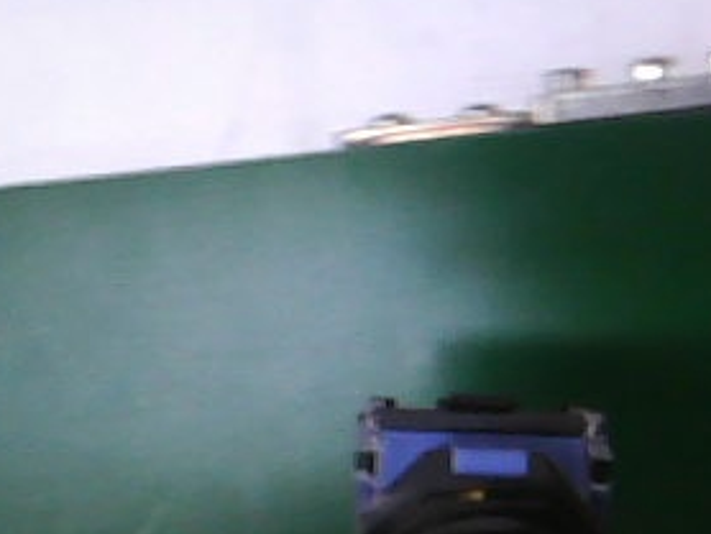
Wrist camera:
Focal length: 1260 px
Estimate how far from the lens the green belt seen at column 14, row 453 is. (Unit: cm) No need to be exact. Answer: About 22 cm
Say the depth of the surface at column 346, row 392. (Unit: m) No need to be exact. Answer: About 0.21 m
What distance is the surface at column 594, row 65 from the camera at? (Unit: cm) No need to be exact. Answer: About 27 cm
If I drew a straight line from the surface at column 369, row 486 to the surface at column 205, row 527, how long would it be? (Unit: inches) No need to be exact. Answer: About 4 in
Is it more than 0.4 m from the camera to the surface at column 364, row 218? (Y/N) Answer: N
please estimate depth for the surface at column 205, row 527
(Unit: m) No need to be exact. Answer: About 0.22 m
